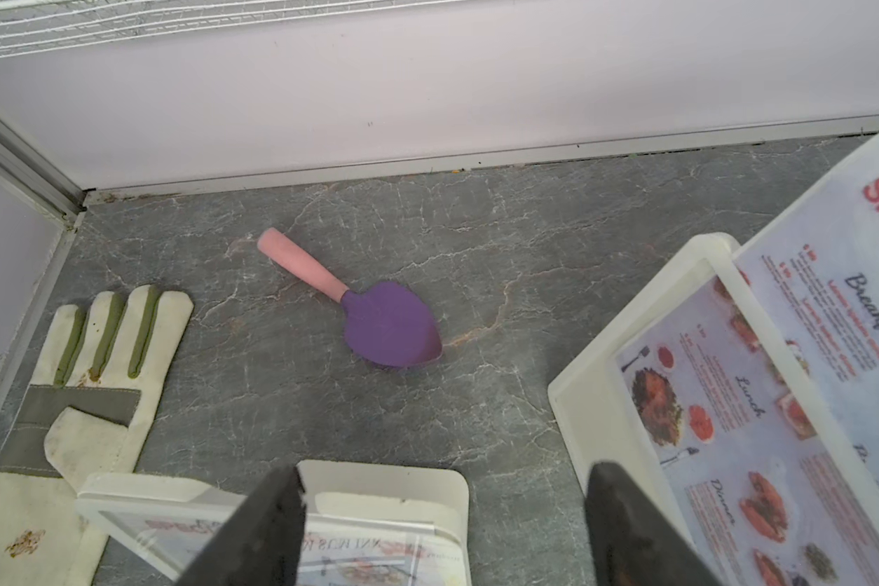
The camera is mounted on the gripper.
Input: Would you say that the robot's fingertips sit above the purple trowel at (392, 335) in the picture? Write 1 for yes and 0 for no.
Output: 0.
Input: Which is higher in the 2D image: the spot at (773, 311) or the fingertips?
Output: The spot at (773, 311) is higher in the 2D image.
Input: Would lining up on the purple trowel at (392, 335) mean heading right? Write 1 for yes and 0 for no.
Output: 0
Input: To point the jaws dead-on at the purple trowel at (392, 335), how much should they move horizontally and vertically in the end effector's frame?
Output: Go 1.4 in left and 7.6 in down.
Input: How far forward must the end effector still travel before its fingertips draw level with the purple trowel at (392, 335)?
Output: Close to 11.2 in.
